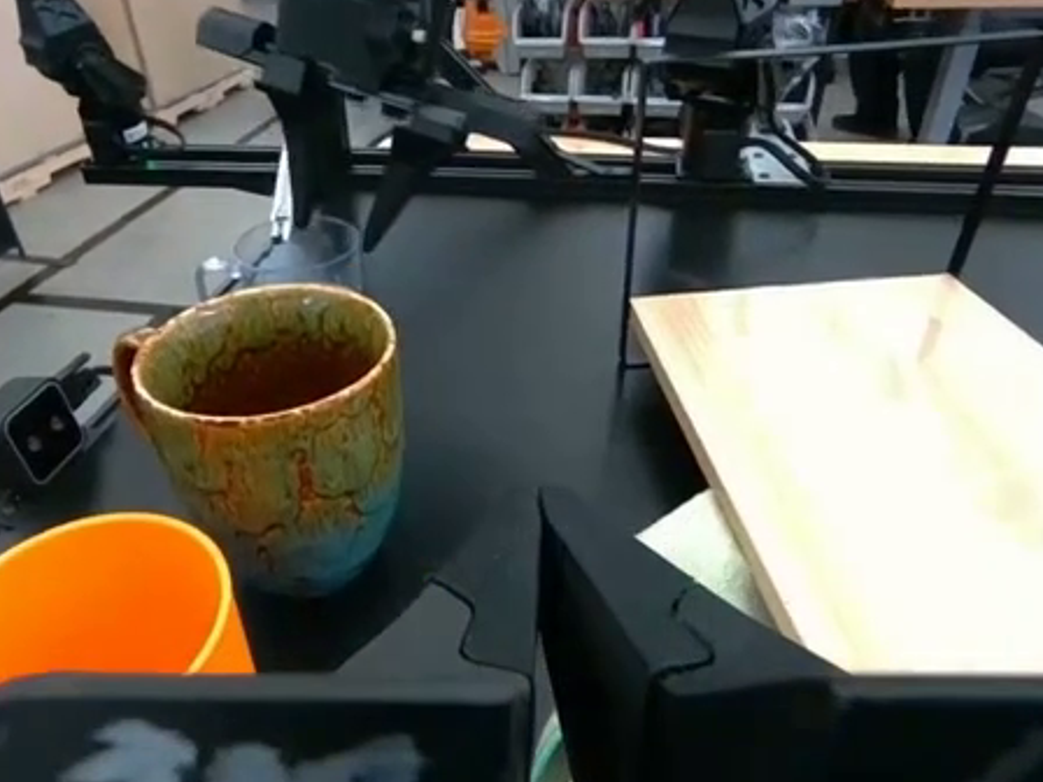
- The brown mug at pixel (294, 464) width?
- 9.0 cm
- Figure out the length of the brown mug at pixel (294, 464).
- 13.0 cm
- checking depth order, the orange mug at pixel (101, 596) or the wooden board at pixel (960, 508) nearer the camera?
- The orange mug
